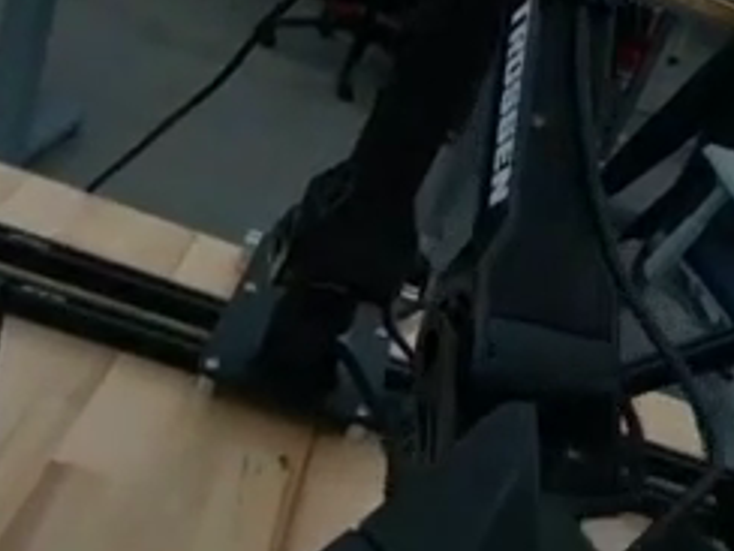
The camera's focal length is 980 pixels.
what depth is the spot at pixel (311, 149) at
326.3 cm
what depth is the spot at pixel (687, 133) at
228.8 cm
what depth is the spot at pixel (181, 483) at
63.7 cm
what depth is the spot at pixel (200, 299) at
77.7 cm
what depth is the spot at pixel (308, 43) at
413.5 cm
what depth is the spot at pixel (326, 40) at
419.3 cm
